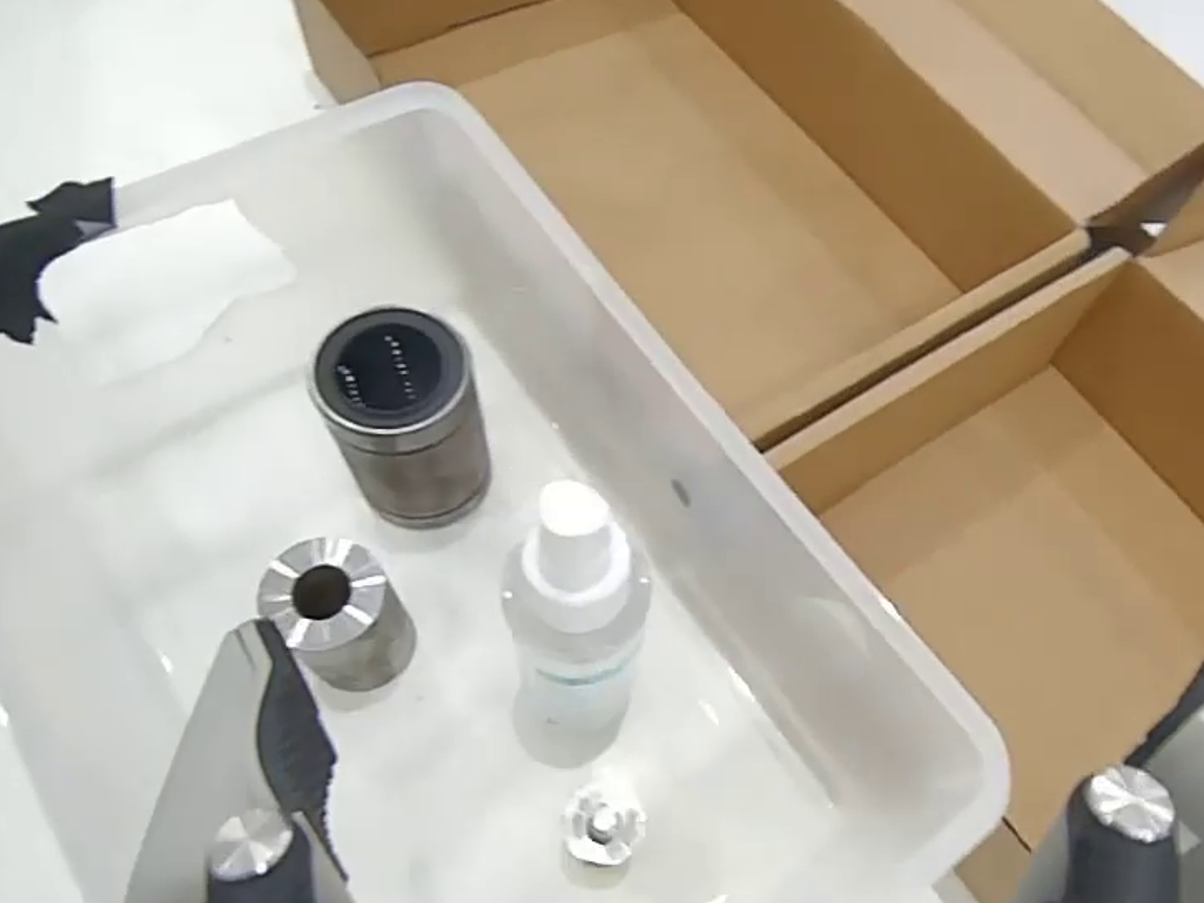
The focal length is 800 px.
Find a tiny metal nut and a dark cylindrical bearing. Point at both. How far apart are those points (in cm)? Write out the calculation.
Tiny metal nut: pixel (599, 824), depth ≈ 27.0 cm
Dark cylindrical bearing: pixel (404, 421), depth ≈ 25.5 cm
Difference in the image plane ≈ 14.7 cm
Depth difference = 27.0 − 25.5 = 1.5 cm
Total distance = √(difference in the image plane² + depth difference²) = √(14.7² + 1.5²) = 14.8 cm
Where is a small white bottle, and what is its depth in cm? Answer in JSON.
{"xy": [571, 629], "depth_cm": 20.1}
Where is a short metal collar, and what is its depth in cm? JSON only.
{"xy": [335, 602], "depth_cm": 25.7}
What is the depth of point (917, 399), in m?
0.300
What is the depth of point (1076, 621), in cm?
33.2
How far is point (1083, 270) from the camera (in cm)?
32.1
